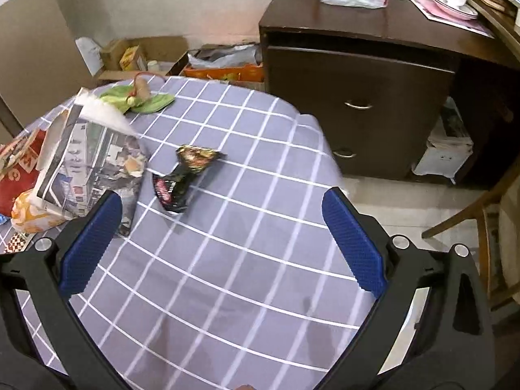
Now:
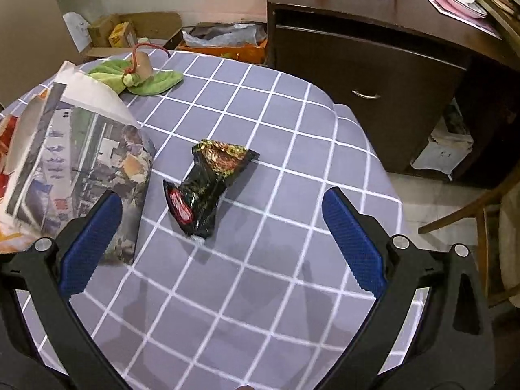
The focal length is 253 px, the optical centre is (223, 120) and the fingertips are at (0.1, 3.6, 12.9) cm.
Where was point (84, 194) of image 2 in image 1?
[96, 184]
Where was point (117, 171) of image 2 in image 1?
[121, 168]
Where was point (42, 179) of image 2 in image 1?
[65, 173]
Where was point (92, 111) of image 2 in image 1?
[103, 125]
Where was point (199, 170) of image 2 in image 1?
[181, 167]
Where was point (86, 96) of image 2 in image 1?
[98, 114]
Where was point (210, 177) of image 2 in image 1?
[186, 171]
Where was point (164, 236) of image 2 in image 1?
[152, 215]
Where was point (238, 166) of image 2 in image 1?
[208, 163]
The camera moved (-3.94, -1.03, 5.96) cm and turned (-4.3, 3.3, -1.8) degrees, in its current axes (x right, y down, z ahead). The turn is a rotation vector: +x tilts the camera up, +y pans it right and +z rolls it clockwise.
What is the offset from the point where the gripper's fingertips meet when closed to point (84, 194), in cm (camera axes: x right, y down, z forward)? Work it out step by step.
Match in image 1: (96, 184)
Lens distortion: too large to triangulate
Depth ≈ 14.7 cm
Right of the camera ≈ -9.4 cm
Down from the camera ≈ 5.1 cm
From the fingertips = (right, down, depth) − fingertips = (-9.4, 5.1, 14.7) − (0.1, 3.6, 12.9) = (-9.5, 1.5, 1.8) cm
Is that point where the fingertips would close? no
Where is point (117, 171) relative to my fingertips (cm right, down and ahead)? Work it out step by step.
Match in image 1: (121, 168)
Lens distortion: small
Without the rotation = (121, 168) rotated by (4.3, -3.3, 1.8) degrees = (104, 146)
Shift in y = 146 − 171 = -25 px
Pixels from centre = 146 − 120 = 26 px
Depth = (focal length × move down − pixels from centre × move ahead) ÷ shift = (253 × (-1.03) − 26 × 5.96) ÷ (-25) = (-260.59 − 154.96) ÷ (-25) = -415.55 ÷ (-25) = 16.6 cm
Right of the camera ≈ -7.5 cm
Down from the camera ≈ 3.7 cm
From the fingertips = (right, down, depth) − fingertips = (-7.5, 3.7, 16.6) − (0.1, 3.6, 12.9) = (-7.6, 0.1, 3.7) cm
Is that point where the fingertips would close? no
